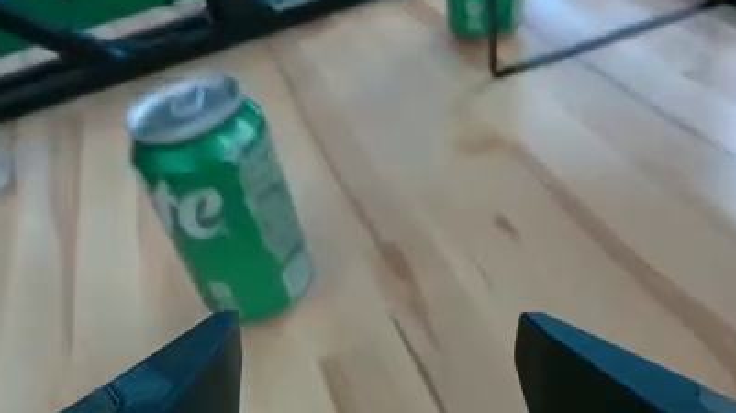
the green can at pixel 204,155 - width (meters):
0.059
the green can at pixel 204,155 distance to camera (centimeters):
25.3
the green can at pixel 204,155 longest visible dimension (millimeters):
126
